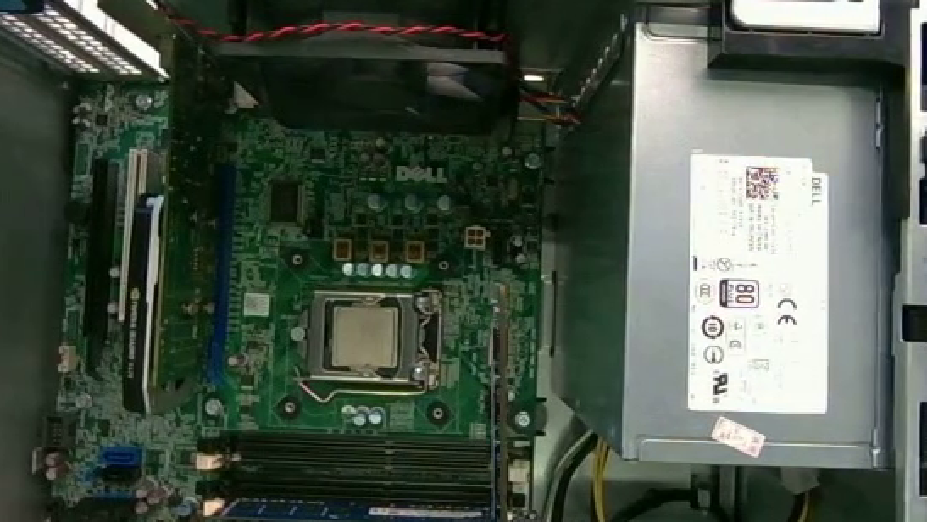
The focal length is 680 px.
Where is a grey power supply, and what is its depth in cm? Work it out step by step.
Position in the image: (748, 275)
Edges: (720, 461), (730, 69)
Span in the image = √((730 − 720)² + (461 − 69)²) = 392 px
Real span ≈ 11.9 cm
Depth = focal length × real span / span in the image = 680 × 11.9 / 392 = 20.6 cm
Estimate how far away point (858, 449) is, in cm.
20.0
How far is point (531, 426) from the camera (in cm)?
34.0
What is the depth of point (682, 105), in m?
0.21
